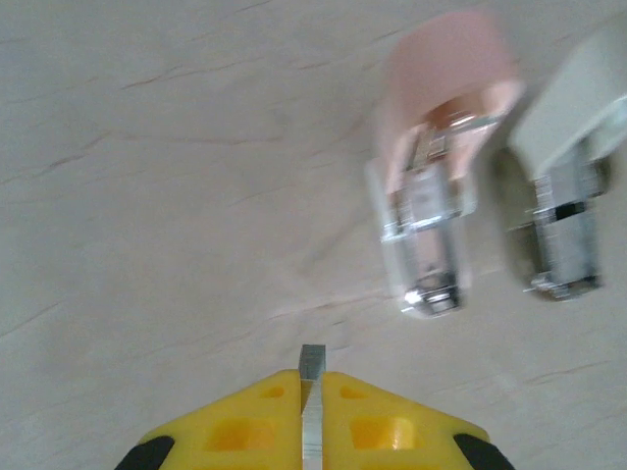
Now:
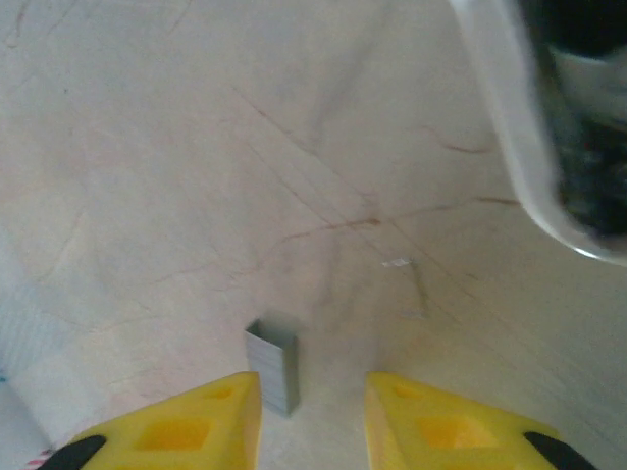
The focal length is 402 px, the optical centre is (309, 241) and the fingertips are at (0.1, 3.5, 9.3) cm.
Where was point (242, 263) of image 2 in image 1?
[240, 331]
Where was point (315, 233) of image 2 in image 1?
[292, 314]
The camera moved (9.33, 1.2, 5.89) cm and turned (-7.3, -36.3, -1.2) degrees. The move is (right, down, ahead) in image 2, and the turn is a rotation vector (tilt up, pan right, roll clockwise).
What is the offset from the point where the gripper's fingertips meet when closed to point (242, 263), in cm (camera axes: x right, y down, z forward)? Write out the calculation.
Same point in image 1: (240, 331)
Lens distortion: small
Without the rotation = (240, 331) rotated by (7.3, 36.3, 1.2) degrees = (507, 284)
Disparity in x = 507 - 242 = 265 px
Pixels from centre = 507 - 309 = 198 px
Depth = (focal length * move right - pixels from centre * move ahead) / disparity = (402 * 9.33 - 198 * 5.89) / 265 = (3750.66 - 1166.22) / 265 = 2584.44 / 265 = 9.8 cm
Right of the camera = (x - centre x) * depth / focal length = (242 - 309) * 9.8 / 402 = -1.6 cm
Down from the camera = (y - centre y) * depth / focal length = (263 - 241) * 9.8 / 402 = 0.5 cm
Offset = (right, down, depth) - fingertips = (-1.6, 0.5, 9.8) - (0.1, 3.5, 9.3) = (-1.7, -3.0, 0.5) cm
Between the fingers? no
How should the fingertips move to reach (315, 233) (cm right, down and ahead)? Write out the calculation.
Same point in image 1: (292, 314)
Lens distortion: small
Without the rotation = (292, 314) rotated by (7.3, 36.3, 1.2) degrees = (576, 272)
Disparity in x = 576 - 315 = 261 px
Pixels from centre = 576 - 309 = 267 px
Depth = (focal length * move right - pixels from centre * move ahead) / disparity = (402 * 9.33 - 267 * 5.89) / 261 = (3750.66 - 1572.63) / 261 = 2178.03 / 261 = 8.3 cm
Right of the camera = (x - centre x) * depth / focal length = (315 - 309) * 8.3 / 402 = 0.1 cm
Down from the camera = (y - centre y) * depth / focal length = (233 - 241) * 8.3 / 402 = -0.2 cm
Offset = (right, down, depth) - fingertips = (0.1, -0.2, 8.3) - (0.1, 3.5, 9.3) = (0.0, -3.7, -1.0) cm
Between the fingers? no
